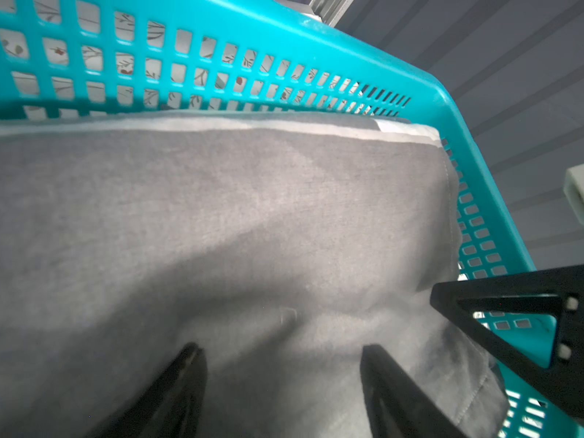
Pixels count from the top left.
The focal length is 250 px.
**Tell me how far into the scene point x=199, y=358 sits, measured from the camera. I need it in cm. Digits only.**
8.8

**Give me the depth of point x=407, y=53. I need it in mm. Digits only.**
368

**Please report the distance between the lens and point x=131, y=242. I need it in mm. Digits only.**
77

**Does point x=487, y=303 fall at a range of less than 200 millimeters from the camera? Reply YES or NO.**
YES

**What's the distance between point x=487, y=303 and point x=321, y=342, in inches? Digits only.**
3.9

